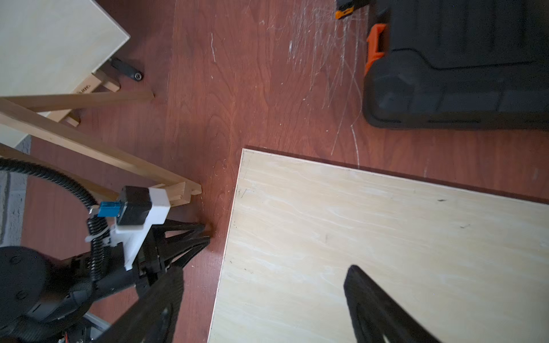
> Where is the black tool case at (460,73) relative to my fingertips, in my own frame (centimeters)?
right 15.9, up 8.3, forward 11.3
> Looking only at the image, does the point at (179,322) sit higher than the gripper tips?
no
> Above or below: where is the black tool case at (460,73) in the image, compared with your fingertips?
above
